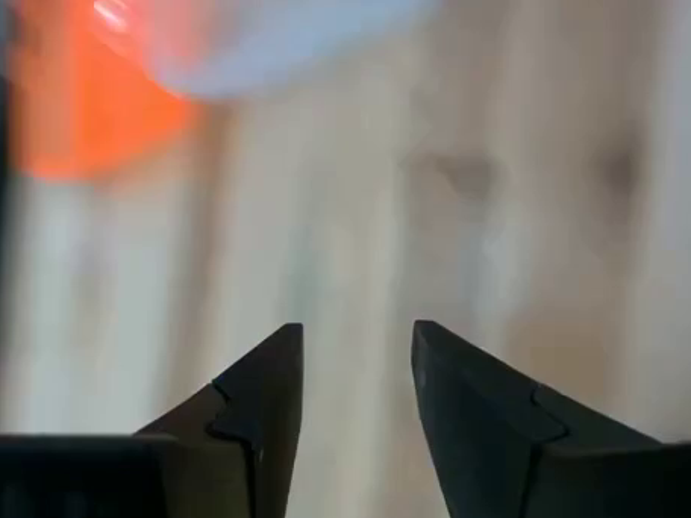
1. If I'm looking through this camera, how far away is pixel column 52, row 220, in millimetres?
Maybe 324 millimetres.
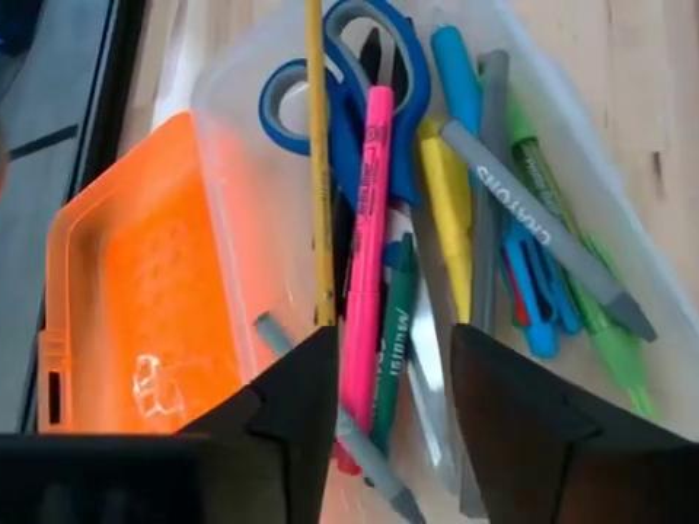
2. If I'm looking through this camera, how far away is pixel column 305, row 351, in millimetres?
Maybe 89 millimetres.
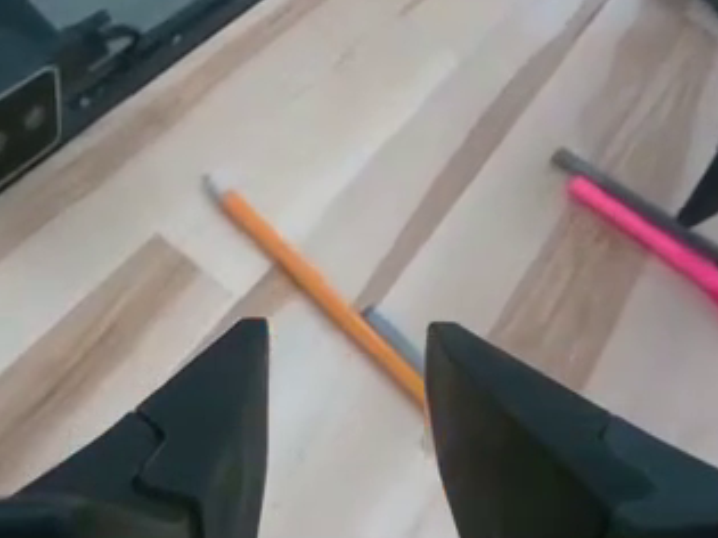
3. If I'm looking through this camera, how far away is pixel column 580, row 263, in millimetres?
Maybe 361 millimetres.
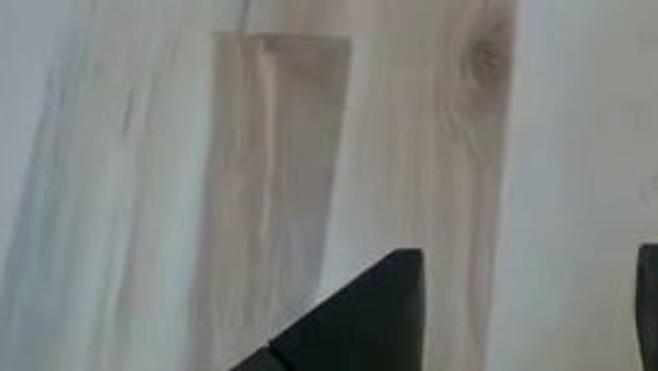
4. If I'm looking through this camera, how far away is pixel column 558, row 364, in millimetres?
Maybe 183 millimetres.
